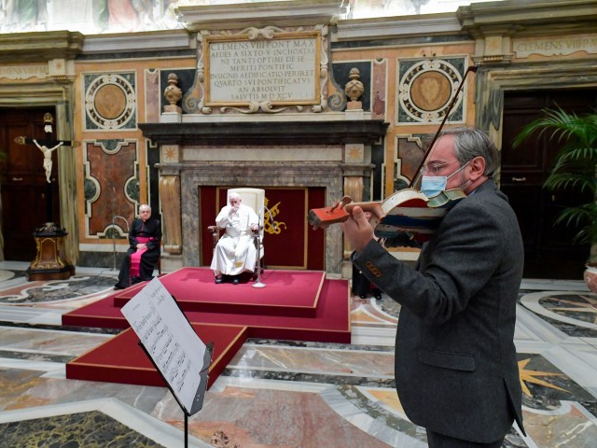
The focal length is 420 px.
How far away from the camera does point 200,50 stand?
6.85 metres

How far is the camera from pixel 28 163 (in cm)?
776

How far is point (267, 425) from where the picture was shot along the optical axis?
2.46m

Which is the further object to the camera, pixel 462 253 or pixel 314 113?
pixel 314 113

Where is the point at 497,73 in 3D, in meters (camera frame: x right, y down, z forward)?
(2.93, -2.22, 6.15)

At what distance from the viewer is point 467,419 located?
1210 mm

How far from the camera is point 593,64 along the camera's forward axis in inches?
233

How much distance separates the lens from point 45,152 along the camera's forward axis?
21.3 feet

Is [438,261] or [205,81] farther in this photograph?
[205,81]

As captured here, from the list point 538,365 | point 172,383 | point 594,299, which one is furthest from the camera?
point 594,299

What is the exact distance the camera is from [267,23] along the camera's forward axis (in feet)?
21.6

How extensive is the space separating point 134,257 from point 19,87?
4.19 m

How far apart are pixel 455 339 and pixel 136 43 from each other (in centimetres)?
733

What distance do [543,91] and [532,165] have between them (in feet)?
3.67

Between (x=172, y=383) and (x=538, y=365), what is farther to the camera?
(x=538, y=365)

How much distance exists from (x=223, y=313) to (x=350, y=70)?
4.25 meters

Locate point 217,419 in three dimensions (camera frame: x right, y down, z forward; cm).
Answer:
(-49, 118, 251)

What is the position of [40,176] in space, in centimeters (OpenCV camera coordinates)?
(-482, -88, 776)

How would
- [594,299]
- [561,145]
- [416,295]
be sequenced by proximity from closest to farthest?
[416,295] < [594,299] < [561,145]

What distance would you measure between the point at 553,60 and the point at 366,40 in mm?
2708

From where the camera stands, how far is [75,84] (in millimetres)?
7185

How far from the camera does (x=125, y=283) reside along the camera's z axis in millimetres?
5757

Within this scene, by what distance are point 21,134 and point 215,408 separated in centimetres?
745
